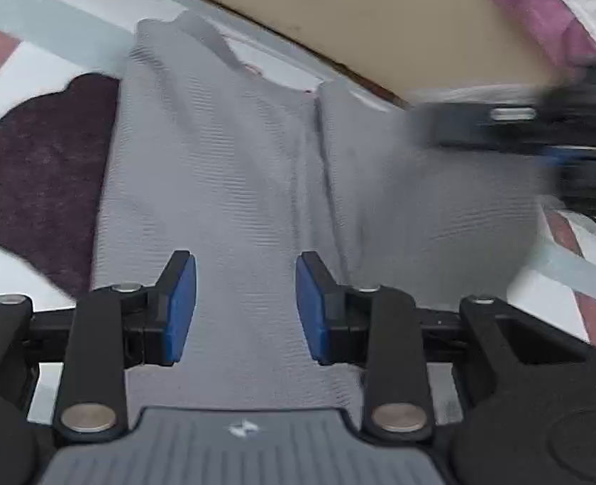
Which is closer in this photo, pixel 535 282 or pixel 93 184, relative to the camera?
pixel 93 184

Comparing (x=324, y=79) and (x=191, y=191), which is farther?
(x=324, y=79)

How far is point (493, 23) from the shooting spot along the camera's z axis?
0.468 metres

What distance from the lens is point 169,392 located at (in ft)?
0.709

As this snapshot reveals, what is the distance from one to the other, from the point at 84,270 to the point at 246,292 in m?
0.084

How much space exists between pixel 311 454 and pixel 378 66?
49.6 cm

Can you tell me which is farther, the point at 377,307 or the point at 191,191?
the point at 191,191

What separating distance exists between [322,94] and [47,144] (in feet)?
0.791

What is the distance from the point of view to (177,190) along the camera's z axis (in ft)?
0.936

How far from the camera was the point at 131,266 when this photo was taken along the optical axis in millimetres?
240

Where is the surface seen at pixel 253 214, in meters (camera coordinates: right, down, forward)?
(-0.026, -0.017, 0.308)

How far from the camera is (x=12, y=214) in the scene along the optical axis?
0.720 feet

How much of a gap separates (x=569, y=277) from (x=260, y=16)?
1.396ft

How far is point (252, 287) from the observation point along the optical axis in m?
0.276

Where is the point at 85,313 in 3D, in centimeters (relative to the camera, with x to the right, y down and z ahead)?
(-4.0, 1.5, 9.5)

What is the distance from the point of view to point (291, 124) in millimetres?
383

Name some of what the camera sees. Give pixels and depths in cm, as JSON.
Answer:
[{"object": "grey garment", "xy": [234, 155], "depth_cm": 32.8}]

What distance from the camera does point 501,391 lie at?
0.235 feet
